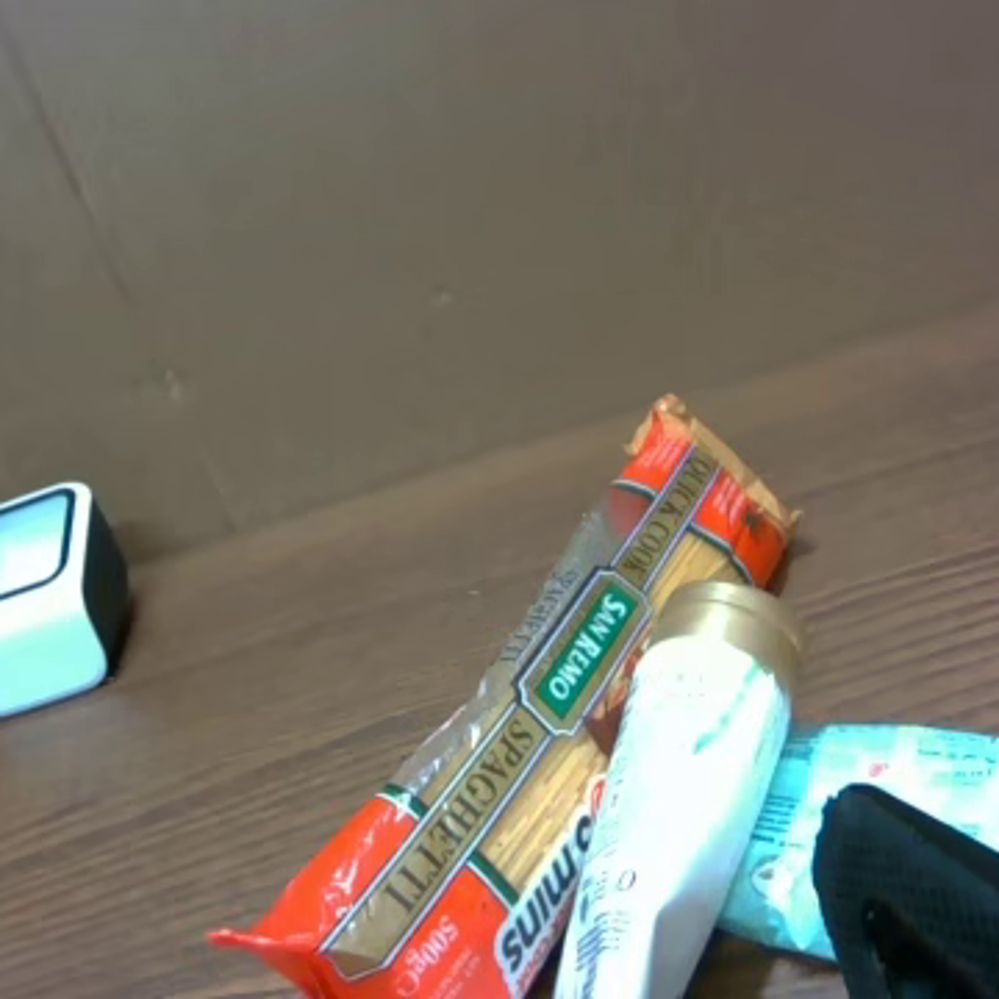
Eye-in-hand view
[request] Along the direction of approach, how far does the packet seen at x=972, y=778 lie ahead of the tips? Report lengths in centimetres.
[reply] Still 12.2 cm.
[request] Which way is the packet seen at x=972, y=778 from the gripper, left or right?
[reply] Right, as far as I can tell.
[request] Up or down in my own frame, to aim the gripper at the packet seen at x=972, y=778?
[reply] Move down.
